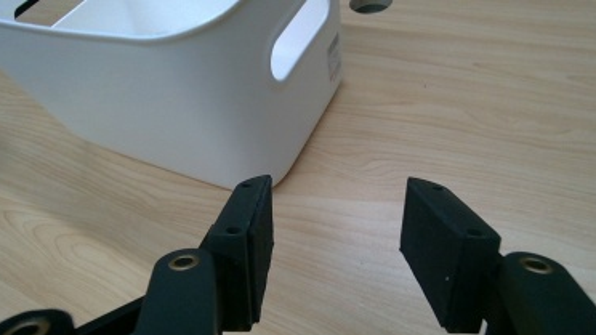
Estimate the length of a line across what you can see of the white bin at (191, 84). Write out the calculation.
True span ≈ 23.3 cm
Edges: (31, 93), (332, 93)
Apparent span = 332 - 31 = 301 px
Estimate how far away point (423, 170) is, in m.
0.268
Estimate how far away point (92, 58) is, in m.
0.186
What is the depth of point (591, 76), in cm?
29.2
